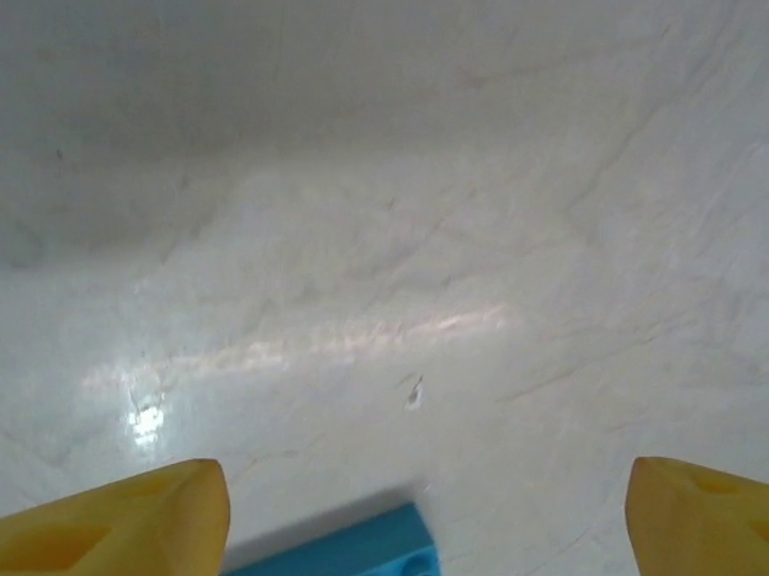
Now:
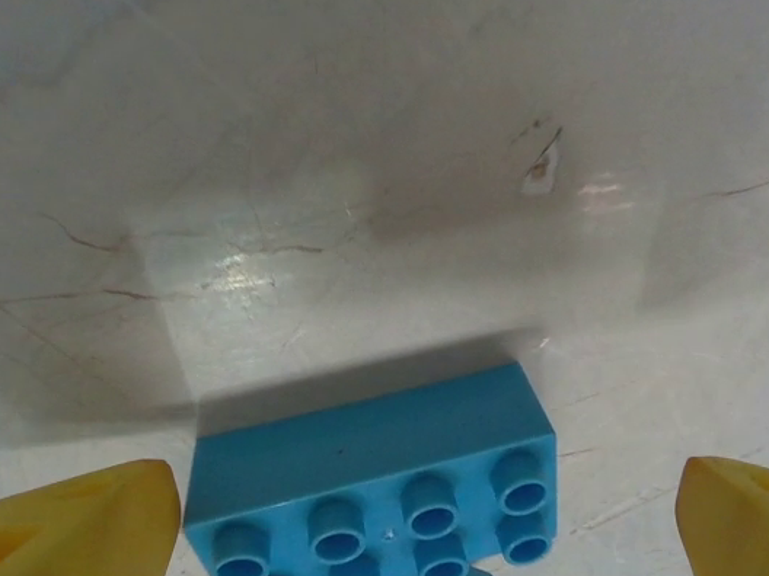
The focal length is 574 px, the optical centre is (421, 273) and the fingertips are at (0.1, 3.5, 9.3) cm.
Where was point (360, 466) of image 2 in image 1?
out of view
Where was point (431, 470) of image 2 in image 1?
[366, 575]
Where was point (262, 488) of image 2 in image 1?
out of view
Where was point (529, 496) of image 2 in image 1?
out of view
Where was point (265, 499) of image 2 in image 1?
out of view
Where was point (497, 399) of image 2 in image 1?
[401, 526]
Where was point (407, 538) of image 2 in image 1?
out of view
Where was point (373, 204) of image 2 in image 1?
[323, 427]
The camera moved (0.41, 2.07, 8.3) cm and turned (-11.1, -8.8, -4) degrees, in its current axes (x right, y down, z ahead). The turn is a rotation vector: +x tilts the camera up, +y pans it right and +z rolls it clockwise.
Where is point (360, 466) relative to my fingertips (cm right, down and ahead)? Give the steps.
Match in image 1: out of view, so can't triangulate
Depth by eye ~ 9.7 cm
Right of the camera = (x - centre x) * depth / focal length = (360 - 421) * 9.7 / 574 = -1.0 cm
Down from the camera = (y - centre y) * depth / focal length = (466 - 273) * 9.7 / 574 = 3.3 cm
Offset = (right, down, depth) - fingertips = (-1.0, 3.3, 9.7) - (0.1, 3.5, 9.3) = (-1.1, -0.2, 0.4) cm
Would the fingertips close on that exact spot? yes
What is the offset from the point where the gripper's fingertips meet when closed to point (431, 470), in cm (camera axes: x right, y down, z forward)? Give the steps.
Match in image 1: (366, 575)
Lens distortion: small, but the point shifts too little to triangulate reliably
Depth by eye ~ 9.6 cm
Right of the camera = (x - centre x) * depth / focal length = (431 - 421) * 9.6 / 574 = 0.2 cm
Down from the camera = (y - centre y) * depth / focal length = (470 - 273) * 9.6 / 574 = 3.3 cm
Offset = (right, down, depth) - fingertips = (0.2, 3.3, 9.6) - (0.1, 3.5, 9.3) = (0.1, -0.2, 0.3) cm
Would the fingertips close on that exact spot? yes
